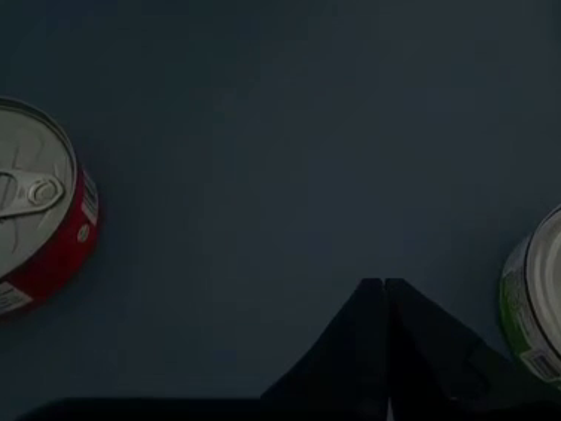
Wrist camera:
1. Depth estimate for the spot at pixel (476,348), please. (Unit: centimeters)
6.8 centimeters.
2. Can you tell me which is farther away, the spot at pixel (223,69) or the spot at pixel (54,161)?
The spot at pixel (223,69).
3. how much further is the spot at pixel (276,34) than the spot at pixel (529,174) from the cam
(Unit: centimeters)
4.2 centimeters.
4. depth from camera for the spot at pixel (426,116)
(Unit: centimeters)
25.0 centimeters.
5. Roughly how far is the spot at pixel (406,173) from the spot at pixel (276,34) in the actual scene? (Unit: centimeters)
11.1 centimeters.
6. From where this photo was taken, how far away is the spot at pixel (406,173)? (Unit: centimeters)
23.3 centimeters.
